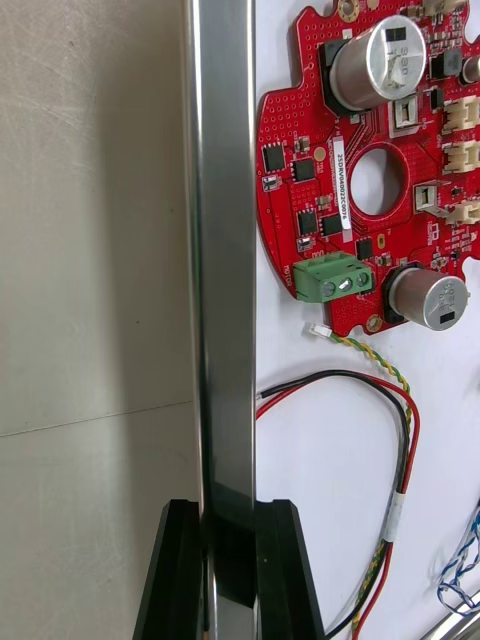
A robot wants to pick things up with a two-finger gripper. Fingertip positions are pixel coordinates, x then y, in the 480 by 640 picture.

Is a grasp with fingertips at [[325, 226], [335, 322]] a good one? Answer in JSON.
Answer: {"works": true}

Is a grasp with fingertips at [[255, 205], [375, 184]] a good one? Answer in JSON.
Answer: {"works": false, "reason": "misses"}

